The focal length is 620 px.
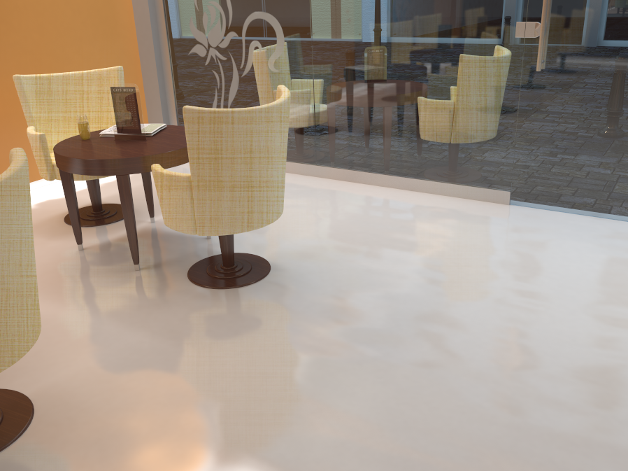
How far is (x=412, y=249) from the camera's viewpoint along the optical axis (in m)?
3.78

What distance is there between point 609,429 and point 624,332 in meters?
0.74

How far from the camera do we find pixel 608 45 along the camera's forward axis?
150 inches

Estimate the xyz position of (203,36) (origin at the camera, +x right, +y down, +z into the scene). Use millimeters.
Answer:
(-959, -1735, 5422)

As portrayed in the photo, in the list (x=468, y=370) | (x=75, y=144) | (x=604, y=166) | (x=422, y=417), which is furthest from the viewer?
(x=604, y=166)

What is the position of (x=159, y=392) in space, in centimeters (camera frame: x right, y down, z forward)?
(-63, 64, 252)

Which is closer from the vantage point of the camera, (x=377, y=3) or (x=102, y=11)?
(x=377, y=3)

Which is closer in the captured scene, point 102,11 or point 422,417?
point 422,417

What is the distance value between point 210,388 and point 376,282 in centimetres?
120

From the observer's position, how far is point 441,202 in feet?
15.0

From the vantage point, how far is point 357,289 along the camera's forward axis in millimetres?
3315

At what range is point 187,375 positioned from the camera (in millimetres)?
2629

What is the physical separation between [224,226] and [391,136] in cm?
209

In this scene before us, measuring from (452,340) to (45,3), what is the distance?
163 inches

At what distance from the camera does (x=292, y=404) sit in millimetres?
2422

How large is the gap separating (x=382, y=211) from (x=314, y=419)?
233cm

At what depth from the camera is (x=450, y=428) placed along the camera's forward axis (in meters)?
2.26

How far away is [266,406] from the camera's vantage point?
242 centimetres

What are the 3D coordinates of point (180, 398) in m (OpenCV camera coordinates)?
(-0.53, 0.65, 2.48)

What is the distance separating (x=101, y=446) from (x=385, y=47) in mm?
3423

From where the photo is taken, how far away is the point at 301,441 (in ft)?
7.30

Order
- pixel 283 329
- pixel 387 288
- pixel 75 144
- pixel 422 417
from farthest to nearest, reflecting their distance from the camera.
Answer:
1. pixel 75 144
2. pixel 387 288
3. pixel 283 329
4. pixel 422 417

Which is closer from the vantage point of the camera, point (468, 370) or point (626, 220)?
point (468, 370)
